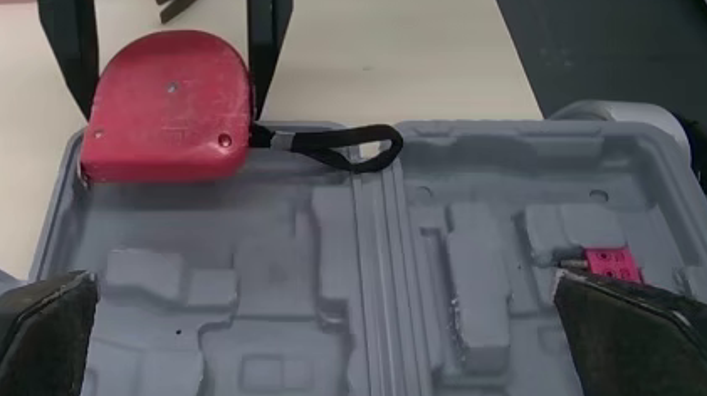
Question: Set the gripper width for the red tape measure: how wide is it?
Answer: Around 5.6 centimeters across.

